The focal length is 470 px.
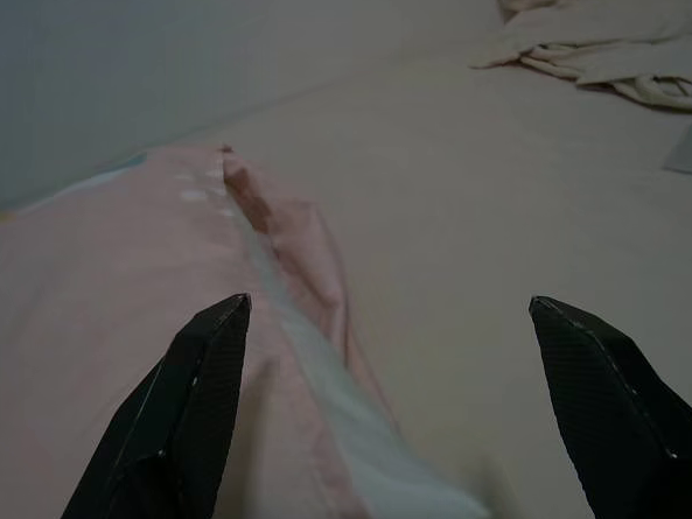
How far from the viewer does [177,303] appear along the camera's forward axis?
0.552 ft

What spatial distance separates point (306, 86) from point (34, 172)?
1.782 ft

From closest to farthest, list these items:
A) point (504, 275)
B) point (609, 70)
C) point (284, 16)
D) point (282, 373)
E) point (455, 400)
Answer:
point (282, 373) → point (455, 400) → point (504, 275) → point (609, 70) → point (284, 16)

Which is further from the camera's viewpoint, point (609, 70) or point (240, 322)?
point (609, 70)

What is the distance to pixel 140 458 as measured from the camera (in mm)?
67

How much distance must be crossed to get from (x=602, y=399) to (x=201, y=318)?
0.079 m

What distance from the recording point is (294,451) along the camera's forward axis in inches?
5.48

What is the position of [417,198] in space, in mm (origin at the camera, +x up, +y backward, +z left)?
(62, -485, -73)

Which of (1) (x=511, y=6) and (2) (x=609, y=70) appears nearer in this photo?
(2) (x=609, y=70)

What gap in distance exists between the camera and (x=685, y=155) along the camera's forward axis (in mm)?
444

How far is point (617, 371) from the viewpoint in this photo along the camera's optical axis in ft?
0.261

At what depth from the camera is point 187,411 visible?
0.248 ft

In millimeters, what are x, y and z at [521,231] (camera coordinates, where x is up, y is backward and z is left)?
(24, -405, -150)

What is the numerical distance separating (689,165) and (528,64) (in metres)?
0.393

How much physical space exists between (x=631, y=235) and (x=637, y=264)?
0.037 m

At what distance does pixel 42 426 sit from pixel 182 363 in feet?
0.260

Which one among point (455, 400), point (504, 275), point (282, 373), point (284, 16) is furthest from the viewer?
point (284, 16)

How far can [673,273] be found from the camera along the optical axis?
0.328 metres

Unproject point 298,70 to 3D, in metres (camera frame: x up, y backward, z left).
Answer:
(0.362, -0.903, 0.092)

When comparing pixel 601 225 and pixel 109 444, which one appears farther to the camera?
pixel 601 225

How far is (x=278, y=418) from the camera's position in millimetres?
151

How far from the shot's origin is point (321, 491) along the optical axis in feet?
0.423

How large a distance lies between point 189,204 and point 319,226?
15.3cm
